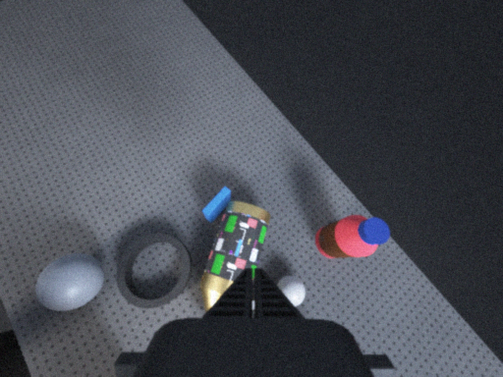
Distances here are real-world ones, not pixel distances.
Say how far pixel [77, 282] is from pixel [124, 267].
approx. 2 in
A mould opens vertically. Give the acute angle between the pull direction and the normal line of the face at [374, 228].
approx. 0°
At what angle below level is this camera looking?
approx. 70°
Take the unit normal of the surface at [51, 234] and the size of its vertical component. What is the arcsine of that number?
approx. 90°
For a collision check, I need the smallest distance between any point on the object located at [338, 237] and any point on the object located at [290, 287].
approx. 2 in
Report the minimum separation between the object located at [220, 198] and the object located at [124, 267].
approx. 2 in
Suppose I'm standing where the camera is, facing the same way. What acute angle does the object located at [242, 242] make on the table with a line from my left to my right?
approx. 74°
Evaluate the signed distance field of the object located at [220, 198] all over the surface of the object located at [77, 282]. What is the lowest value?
approx. 6 in
